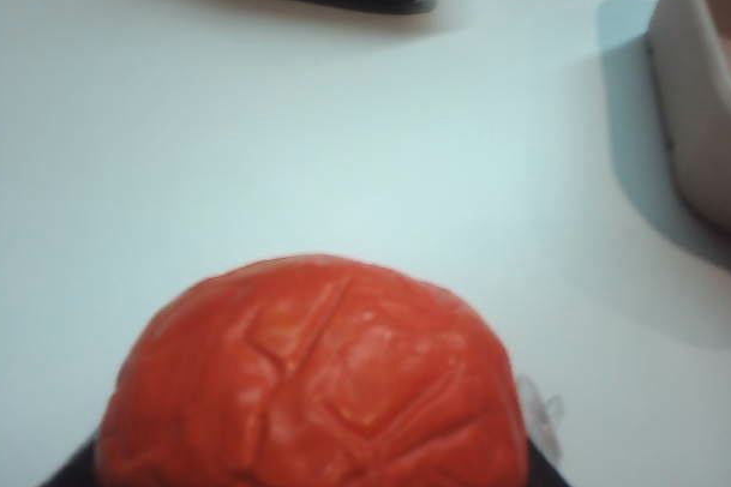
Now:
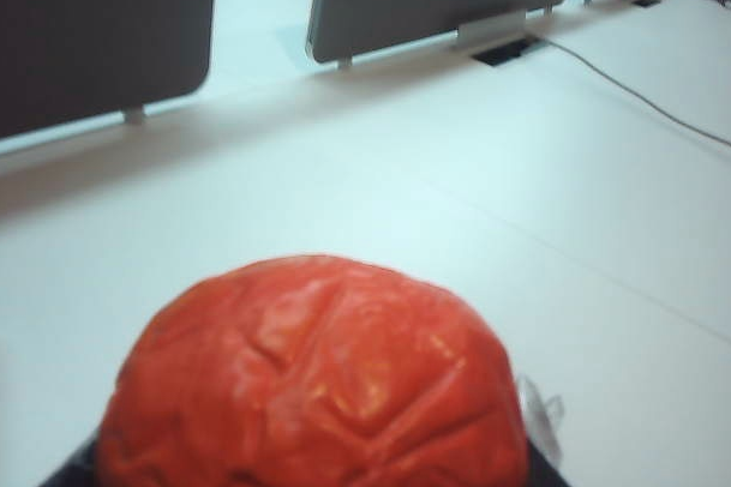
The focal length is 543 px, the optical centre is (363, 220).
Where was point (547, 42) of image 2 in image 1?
out of view
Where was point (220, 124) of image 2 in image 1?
out of view
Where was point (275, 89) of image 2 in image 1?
out of view
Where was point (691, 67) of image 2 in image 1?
out of view
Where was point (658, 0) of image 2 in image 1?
out of view
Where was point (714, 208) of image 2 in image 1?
out of view
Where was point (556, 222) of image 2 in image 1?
out of view
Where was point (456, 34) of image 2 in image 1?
out of view
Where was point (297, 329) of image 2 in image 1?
moved
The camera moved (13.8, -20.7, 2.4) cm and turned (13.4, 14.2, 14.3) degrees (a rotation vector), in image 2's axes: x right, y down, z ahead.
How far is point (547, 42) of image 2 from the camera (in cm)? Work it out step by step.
In image 1: out of view, so can't triangulate
Depth ≈ 133.0 cm
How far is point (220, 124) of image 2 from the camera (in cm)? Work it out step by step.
In image 1: out of view, so can't triangulate
Depth ≈ 67.4 cm
